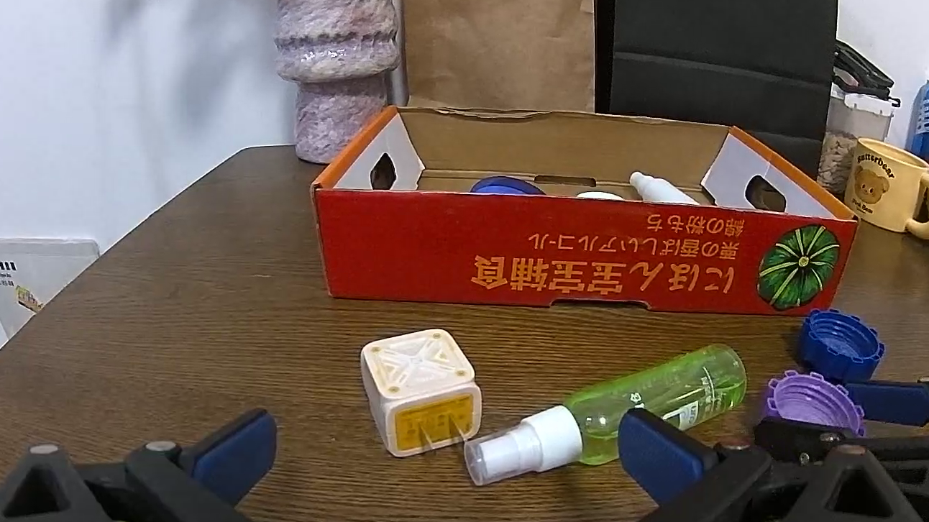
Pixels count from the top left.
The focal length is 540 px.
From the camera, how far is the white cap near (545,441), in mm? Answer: Along the camera's viewing axis, the white cap near (545,441) is 187 mm out.
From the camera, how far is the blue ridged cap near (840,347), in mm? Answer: Along the camera's viewing axis, the blue ridged cap near (840,347) is 245 mm out.
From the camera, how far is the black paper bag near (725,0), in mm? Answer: Along the camera's viewing axis, the black paper bag near (725,0) is 426 mm out.
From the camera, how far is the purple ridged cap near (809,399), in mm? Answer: Along the camera's viewing axis, the purple ridged cap near (809,399) is 205 mm out.
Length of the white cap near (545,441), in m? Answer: Physically, the white cap near (545,441) is about 0.044 m in length.
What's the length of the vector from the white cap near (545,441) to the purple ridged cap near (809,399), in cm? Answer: The real-world distance between the white cap near (545,441) and the purple ridged cap near (809,399) is approximately 13.4 cm.
